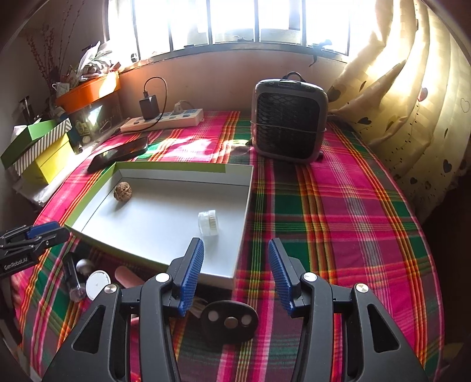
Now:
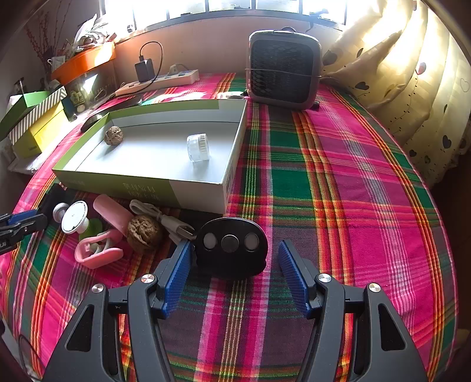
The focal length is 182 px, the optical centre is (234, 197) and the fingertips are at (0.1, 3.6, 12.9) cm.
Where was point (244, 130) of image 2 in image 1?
[251, 198]
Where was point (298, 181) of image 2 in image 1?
[298, 254]
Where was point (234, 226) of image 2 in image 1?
[236, 307]
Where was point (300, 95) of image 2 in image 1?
[304, 151]
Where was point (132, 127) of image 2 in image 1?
[140, 180]
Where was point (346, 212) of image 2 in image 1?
[339, 280]
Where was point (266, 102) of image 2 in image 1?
[271, 157]
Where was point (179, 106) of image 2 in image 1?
[187, 166]
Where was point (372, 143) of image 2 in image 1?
[373, 196]
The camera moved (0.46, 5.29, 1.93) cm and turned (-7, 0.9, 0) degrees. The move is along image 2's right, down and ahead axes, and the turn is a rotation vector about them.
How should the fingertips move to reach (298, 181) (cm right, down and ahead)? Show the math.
In image 1: (298, 254)
Lens distortion: too large to triangulate
Estimated depth ≈ 16.4 cm
Right of the camera ≈ 6.0 cm
Down from the camera ≈ -1.5 cm
From the fingertips = (right, down, depth) − fingertips = (6.0, -1.5, 16.4) − (0.1, 3.6, 12.9) = (5.9, -5.1, 3.5) cm
Would the fingertips close on that exact spot? no
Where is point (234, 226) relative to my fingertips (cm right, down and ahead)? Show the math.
In image 1: (236, 307)
Lens distortion: too large to triangulate
Estimated depth ≈ 10.5 cm
Right of the camera = (x − centre x) × depth ÷ focal length = (234 − 234) × 10.5 ÷ 182 = 0.0 cm
Down from the camera = (y − centre y) × depth ÷ focal length = (226 − 197) × 10.5 ÷ 182 = 1.7 cm
From the fingertips = (right, down, depth) − fingertips = (0.0, 1.7, 10.5) − (0.1, 3.6, 12.9) = (-0.1, -1.9, -2.4) cm
Would the fingertips close on that exact spot? no
